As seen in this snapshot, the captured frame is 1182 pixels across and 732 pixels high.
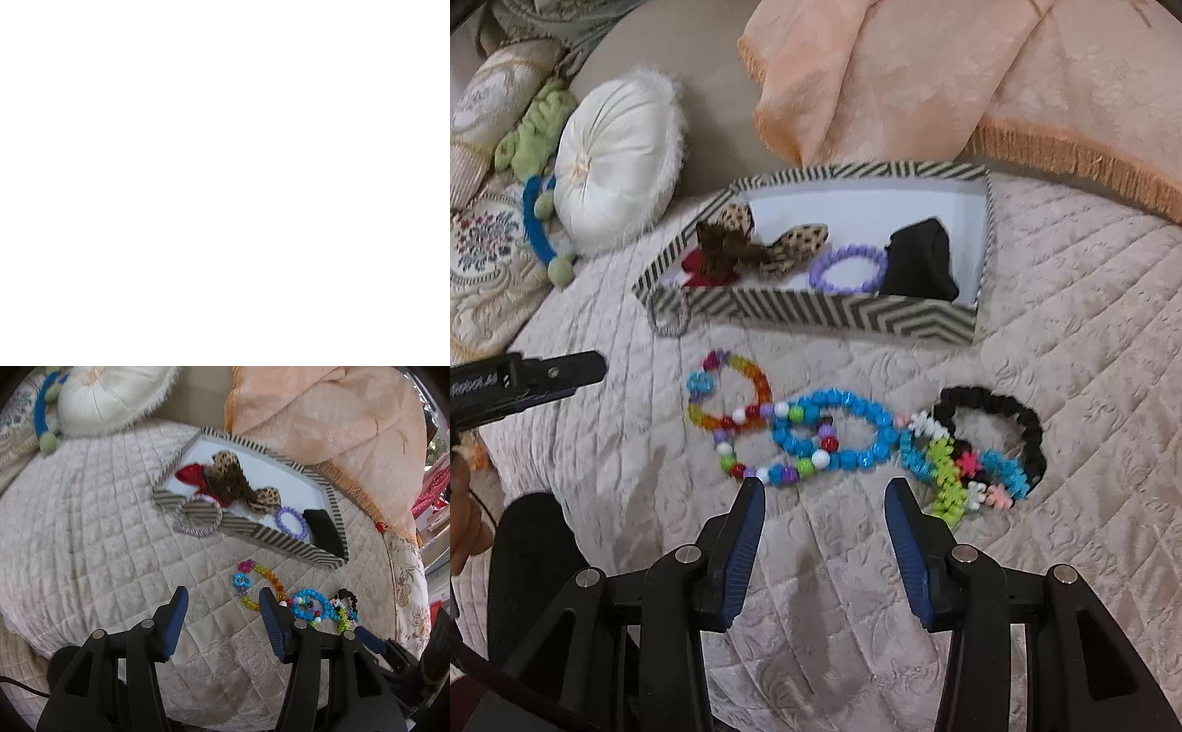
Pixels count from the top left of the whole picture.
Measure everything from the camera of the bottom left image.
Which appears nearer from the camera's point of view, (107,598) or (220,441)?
(107,598)

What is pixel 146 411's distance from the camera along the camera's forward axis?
27.2 cm

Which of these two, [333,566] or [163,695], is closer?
[163,695]

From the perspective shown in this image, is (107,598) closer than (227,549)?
Yes

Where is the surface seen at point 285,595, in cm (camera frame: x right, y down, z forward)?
(8.2, 5.9, 21.3)

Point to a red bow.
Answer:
[191, 474]

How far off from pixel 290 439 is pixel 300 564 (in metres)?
0.33

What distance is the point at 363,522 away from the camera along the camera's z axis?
406mm

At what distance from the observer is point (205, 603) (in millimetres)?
186

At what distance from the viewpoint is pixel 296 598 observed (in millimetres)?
203

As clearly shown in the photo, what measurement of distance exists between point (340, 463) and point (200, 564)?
45.2cm

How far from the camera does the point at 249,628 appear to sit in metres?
0.18

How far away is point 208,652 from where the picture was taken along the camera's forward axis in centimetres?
16.1

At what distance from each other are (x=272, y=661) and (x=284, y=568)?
0.13 metres

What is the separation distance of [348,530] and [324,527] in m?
0.16

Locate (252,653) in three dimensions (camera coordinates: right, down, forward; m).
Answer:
(0.033, 0.116, 0.171)

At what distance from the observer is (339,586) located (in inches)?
10.13

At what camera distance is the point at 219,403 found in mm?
347

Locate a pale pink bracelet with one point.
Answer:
[196, 518]
